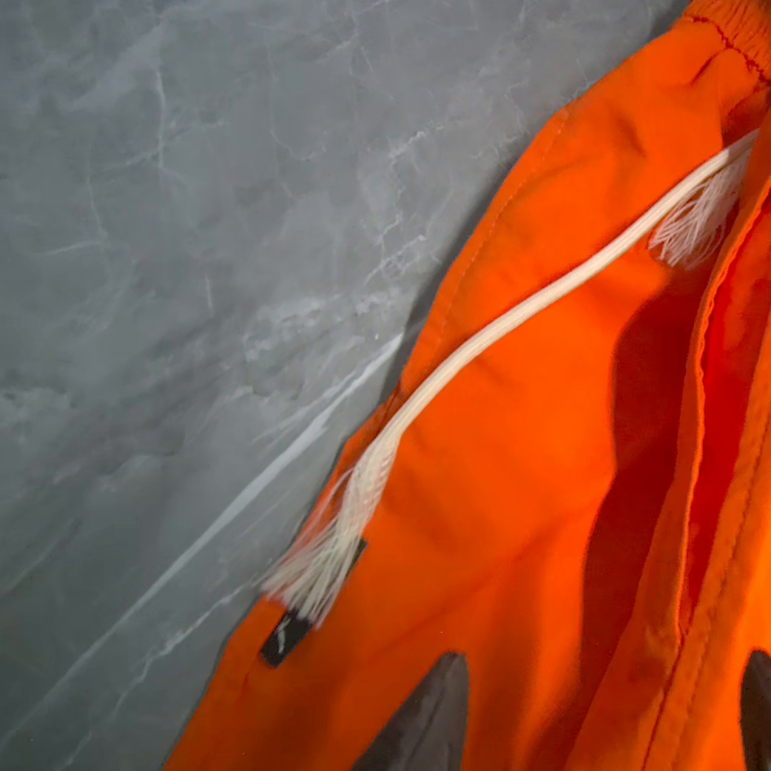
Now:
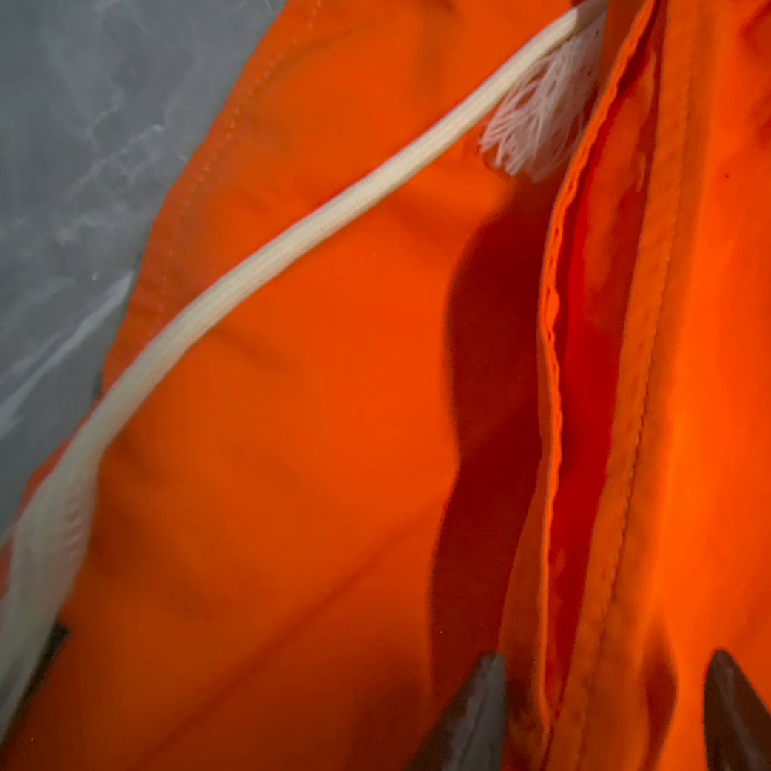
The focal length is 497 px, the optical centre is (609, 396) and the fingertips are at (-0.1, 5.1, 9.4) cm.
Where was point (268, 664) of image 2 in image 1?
[485, 586]
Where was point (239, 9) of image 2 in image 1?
[478, 156]
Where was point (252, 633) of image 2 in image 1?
[478, 564]
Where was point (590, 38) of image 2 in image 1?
[735, 170]
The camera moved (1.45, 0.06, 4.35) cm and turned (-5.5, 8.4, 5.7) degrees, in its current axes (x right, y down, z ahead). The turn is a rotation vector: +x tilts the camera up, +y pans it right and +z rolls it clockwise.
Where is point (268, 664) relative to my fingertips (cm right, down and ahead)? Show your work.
Match in image 1: (485, 586)
Lens distortion: small
Corrected for the turn = (485, 586) rotated by (5.5, -8.4, -5.7) degrees = (428, 555)
Disparity in x = 428 - 268 = 160 px
Pixels from centre = 428 - 609 = -181 px
Depth = (focal length * move right - pixels from centre * move ahead) / disparity = (497 * 1.45 - (-181) * 4.35) / 160 = (720.65 - (-787.35)) / 160 = 1508 / 160 = 9.4 cm
Right of the camera ~ -6.5 cm
Down from the camera ~ 4.8 cm
Offset = (right, down, depth) - fingertips = (-6.5, 4.8, 9.4) - (-0.1, 5.1, 9.4) = (-6.4, -0.3, 0.0) cm
Would the fingertips close on that exact spot? no
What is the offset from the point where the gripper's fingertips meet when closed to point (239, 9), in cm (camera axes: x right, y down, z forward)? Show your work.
Match in image 1: (478, 156)
Lens distortion: small
Corrected for the turn = (478, 156) rotated by (5.5, -8.4, -5.7) degrees = (358, 98)
Disparity in x = 358 - 239 = 119 px
Pixels from centre = 358 - 609 = -251 px
Depth = (focal length * move right - pixels from centre * move ahead) / disparity = (497 * 1.45 - (-251) * 4.35) / 119 = (720.65 - (-1091.85)) / 119 = 1812.5 / 119 = 15.2 cm
Right of the camera ~ -11.3 cm
Down from the camera ~ -11.2 cm
Offset = (right, down, depth) - fingertips = (-11.3, -11.2, 15.2) - (-0.1, 5.1, 9.4) = (-11.2, -16.3, 5.8) cm
Would the fingertips close on that exact spot? no
